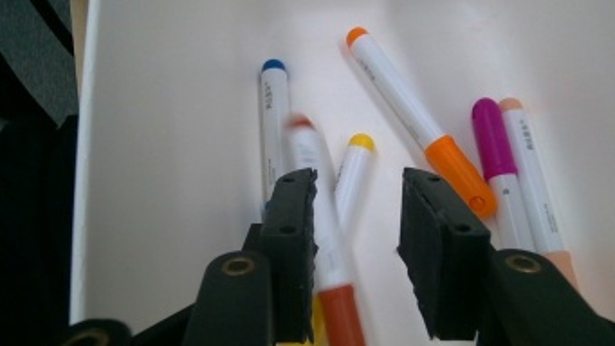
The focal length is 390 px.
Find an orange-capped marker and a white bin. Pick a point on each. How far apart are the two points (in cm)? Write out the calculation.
Orange-capped marker: pixel (446, 159), depth ≈ 20.7 cm
White bin: pixel (569, 33), depth ≈ 19.5 cm
Difference across the image ≈ 8.6 cm
Depth difference = 20.7 − 19.5 = 1.2 cm
Distance = √(difference across the image² + depth difference²) = √(8.6² + 1.2²) = 8.7 cm
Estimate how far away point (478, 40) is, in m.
0.247
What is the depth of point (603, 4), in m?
0.172
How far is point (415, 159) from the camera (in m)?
0.224
